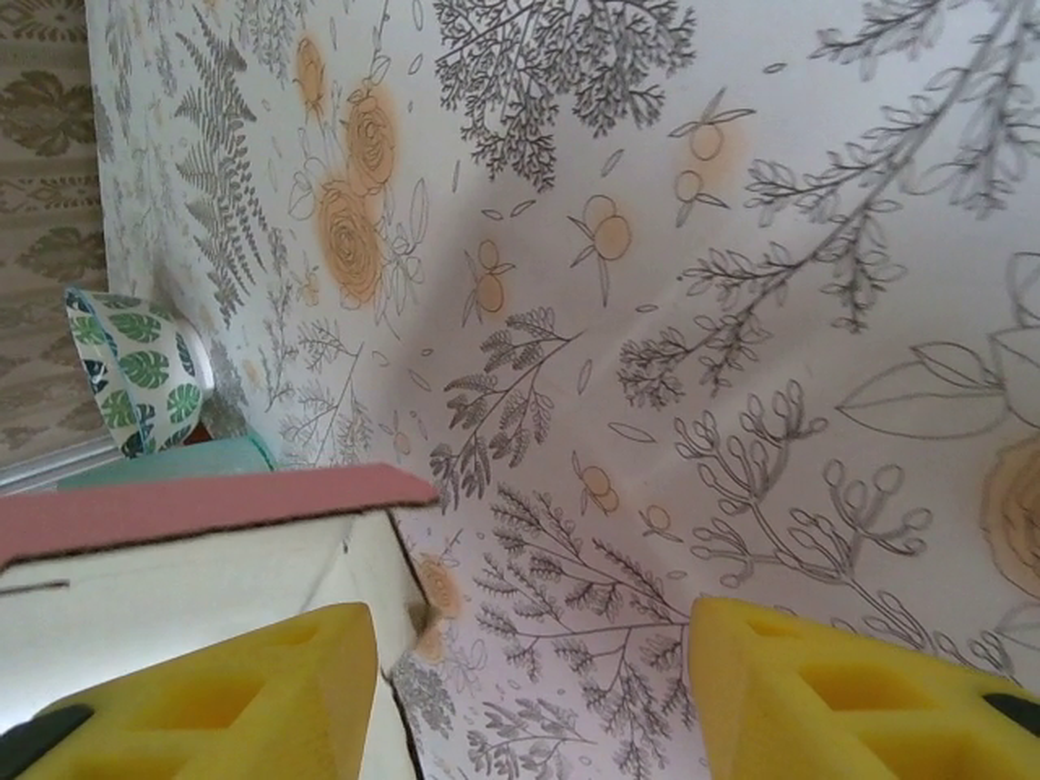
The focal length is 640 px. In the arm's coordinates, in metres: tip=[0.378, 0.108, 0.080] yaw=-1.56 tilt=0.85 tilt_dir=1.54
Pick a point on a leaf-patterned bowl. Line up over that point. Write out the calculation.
Leaf-patterned bowl: at (142, 356)
Going straight down, the gripper lands at: (764, 471)
Error right in the picture ~ -0.337 m
Error up in the picture ~ -0.048 m (as if seen from straight overhead; perspective puts the point's pixel above the landing spot)
Picture right, in the arm's axes = (cos(yaw), sin(yaw)) = (cos(-1.56), sin(-1.56)) = (0.011, -1.000)
Picture up, in the arm's axes = (-sin(yaw), cos(yaw)) = (1.000, 0.011)
Move = error right * picture right + error up * picture up = -0.337 * (0.011, -1.000) + (-0.048) * (1.000, 0.011) = (-0.052, 0.336) m
Goal = tip + move = (0.378, 0.108) + (-0.052, 0.336) = (0.326, 0.444) m
Distance to move = sqrt((-0.052)**2 + 0.336**2) = 0.340 m
Lined up before the move (within 0.02 m)? 0.340 >= 0.02, so no
